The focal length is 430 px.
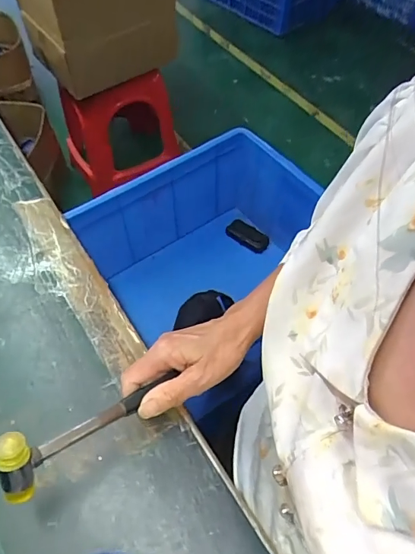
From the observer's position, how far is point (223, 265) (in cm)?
101.4

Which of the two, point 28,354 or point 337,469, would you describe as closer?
point 337,469

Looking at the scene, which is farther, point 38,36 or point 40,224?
point 38,36

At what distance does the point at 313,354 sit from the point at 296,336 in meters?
0.04

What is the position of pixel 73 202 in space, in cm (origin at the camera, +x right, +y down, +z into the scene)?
(-50.5, -27.9, 160.5)

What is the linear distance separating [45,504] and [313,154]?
1.64 metres

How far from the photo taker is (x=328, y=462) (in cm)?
28.5

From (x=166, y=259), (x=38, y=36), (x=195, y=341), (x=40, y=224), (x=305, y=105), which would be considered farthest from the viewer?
(x=305, y=105)

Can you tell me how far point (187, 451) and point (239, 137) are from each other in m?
0.69

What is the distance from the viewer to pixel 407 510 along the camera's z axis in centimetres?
22.9

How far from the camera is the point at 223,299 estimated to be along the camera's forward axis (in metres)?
0.90

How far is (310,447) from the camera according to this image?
0.971 ft

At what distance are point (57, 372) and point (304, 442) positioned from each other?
27.7 cm

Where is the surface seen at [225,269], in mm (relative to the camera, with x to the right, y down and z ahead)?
(42, -17, 1013)

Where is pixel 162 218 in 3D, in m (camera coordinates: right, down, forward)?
(-0.100, -0.130, 0.938)

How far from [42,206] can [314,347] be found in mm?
437

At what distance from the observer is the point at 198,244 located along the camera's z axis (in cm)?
102.4

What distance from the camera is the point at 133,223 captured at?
89.2 cm

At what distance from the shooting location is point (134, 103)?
1346mm

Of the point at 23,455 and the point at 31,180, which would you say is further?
the point at 31,180

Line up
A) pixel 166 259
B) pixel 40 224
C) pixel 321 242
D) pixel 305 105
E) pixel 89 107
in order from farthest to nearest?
pixel 305 105, pixel 89 107, pixel 166 259, pixel 40 224, pixel 321 242

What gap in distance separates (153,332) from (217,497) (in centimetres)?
55.1

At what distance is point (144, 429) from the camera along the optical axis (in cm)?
42.4
